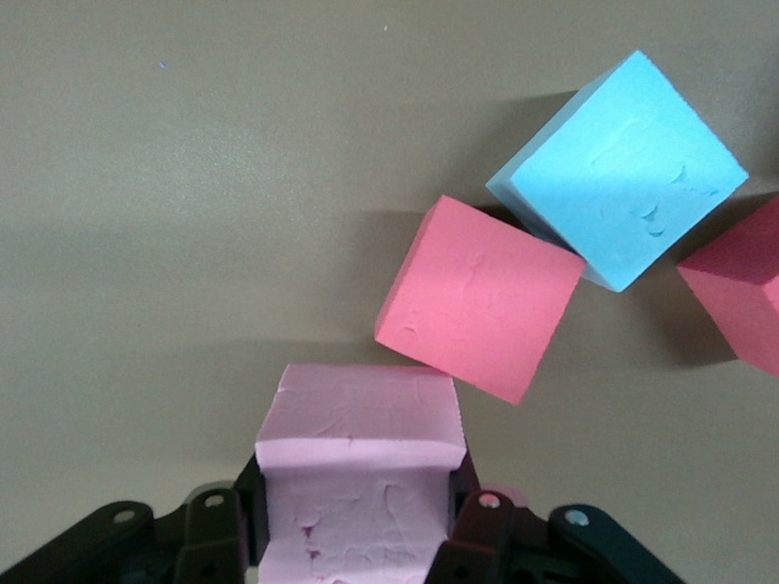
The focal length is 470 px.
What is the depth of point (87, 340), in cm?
25.2
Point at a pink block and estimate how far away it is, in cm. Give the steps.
Position in the image: (480, 295)
Opposite edges: (403, 264), (551, 333)
Span in the image = sqrt((551 - 403)**2 + (333 - 264)**2) = 163 px
True span ~ 6.2 cm
Distance = focal length * true span / span in the image = 470 * 6.2 / 163 = 17.9 cm
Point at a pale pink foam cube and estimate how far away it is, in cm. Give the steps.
Position in the image: (360, 443)
Opposite edges: (264, 474), (448, 474)
Span in the image = 448 - 264 = 184 px
True span ~ 5.1 cm
Distance = focal length * true span / span in the image = 470 * 5.1 / 184 = 13.0 cm
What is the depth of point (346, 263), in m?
0.237
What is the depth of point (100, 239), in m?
0.241
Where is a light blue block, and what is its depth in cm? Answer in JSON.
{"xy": [626, 169], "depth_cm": 16.6}
